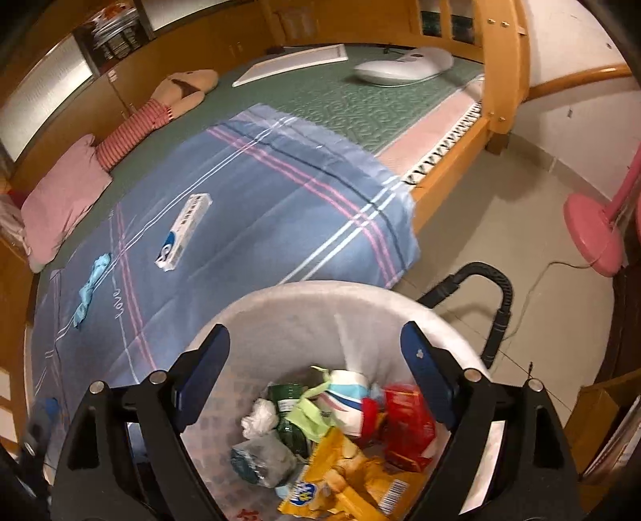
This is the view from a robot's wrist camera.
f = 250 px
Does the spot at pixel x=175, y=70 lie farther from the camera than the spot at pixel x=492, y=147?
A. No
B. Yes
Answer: B
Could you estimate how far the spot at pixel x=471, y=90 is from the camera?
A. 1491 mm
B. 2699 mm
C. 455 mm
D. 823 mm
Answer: C
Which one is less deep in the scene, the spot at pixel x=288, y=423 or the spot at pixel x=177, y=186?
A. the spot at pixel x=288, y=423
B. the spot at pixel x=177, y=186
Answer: A
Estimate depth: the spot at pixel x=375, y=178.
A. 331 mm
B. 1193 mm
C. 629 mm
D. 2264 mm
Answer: A
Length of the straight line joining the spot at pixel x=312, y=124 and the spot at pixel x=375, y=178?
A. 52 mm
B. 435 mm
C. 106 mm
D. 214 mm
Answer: D
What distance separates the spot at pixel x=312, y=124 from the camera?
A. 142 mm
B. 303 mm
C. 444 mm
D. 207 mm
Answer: C
